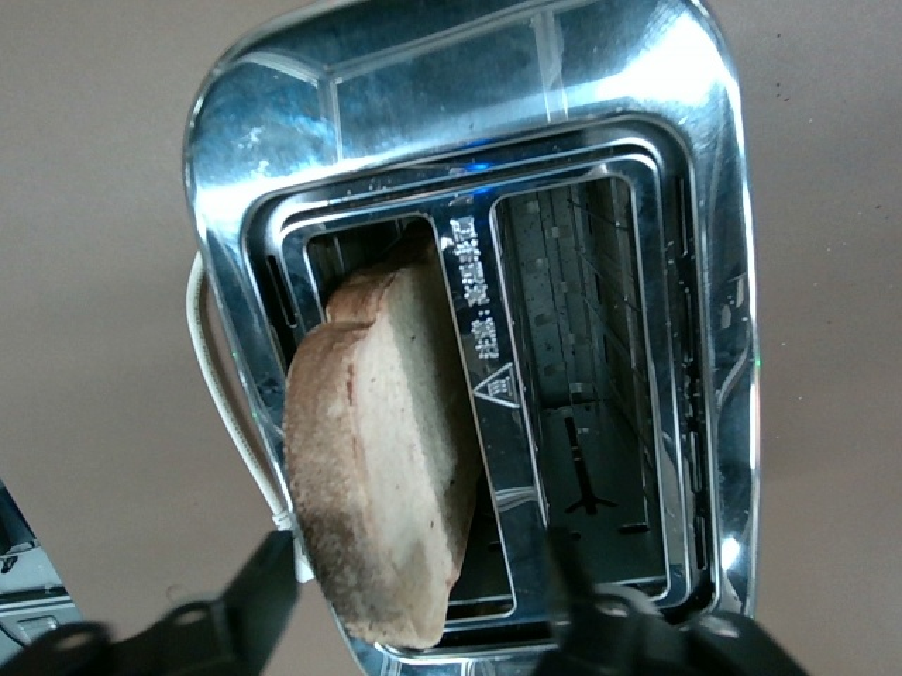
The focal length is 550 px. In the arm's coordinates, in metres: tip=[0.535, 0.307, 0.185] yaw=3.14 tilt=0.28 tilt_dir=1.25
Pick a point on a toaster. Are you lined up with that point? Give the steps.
Toaster: pixel (558, 137)
Spot straight below the gripper: (421, 550)
Gap right in the picture: about 0.037 m
Gap up in the picture: about 0.116 m
Picture right, in the arm's axes = (cos(yaw), sin(yaw)) = (cos(3.14), sin(3.14)) = (-1.000, 0.002)
Picture up, in the arm's axes = (-sin(yaw), cos(yaw)) = (-0.002, -1.000)
Move = gap right * picture right + gap up * picture up = 0.037 * (-1.000, 0.002) + 0.116 * (-0.002, -1.000) = (-0.037, -0.116) m
New position = tip + move = (0.535, 0.307) + (-0.037, -0.116) = (0.498, 0.191) m
Length of the move = sqrt((-0.037)^2 + (-0.116)^2) = 0.122 m
Lined up (within 0.02 m)? 0.122 >= 0.02, so no
